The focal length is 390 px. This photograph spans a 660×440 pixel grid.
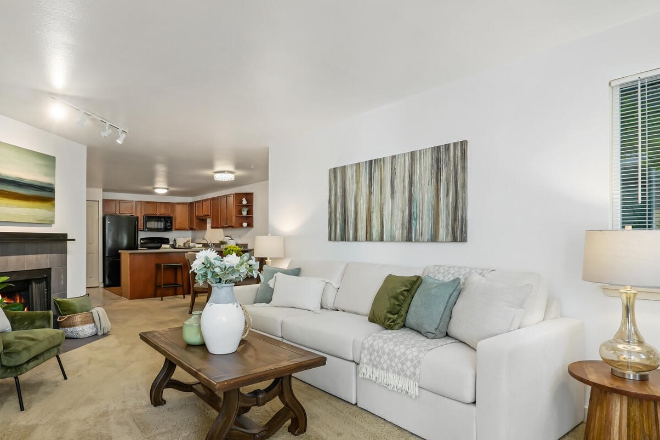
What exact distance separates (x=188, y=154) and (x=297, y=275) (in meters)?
2.59

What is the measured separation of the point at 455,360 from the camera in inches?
82.5

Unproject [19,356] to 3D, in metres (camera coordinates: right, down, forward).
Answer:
(-1.96, 0.86, 2.31)

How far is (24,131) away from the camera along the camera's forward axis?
397 cm

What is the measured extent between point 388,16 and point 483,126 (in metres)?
1.22

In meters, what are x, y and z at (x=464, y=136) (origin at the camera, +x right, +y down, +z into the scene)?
(1.02, -0.64, 3.15)

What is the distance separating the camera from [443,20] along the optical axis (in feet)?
7.57

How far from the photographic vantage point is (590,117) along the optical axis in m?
2.55

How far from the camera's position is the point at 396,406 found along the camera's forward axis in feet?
7.61

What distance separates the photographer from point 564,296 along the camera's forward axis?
2.61 metres

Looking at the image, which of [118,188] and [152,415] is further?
[118,188]

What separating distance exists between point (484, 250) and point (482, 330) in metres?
0.86

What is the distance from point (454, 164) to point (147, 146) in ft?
12.3

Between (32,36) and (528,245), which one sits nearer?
(32,36)

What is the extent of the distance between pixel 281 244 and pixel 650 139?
3411 millimetres

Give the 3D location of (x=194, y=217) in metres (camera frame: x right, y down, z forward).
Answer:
(-3.43, -0.05, 9.72)

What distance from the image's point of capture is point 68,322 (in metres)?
4.13

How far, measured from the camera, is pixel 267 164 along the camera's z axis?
619 cm

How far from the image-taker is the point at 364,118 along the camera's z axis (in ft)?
12.9

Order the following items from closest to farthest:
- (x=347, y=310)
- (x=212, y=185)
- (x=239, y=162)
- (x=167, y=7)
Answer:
(x=167, y=7) → (x=347, y=310) → (x=239, y=162) → (x=212, y=185)

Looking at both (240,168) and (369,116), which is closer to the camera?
(369,116)

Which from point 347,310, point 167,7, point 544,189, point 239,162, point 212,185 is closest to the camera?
point 167,7

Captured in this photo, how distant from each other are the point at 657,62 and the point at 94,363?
453 cm
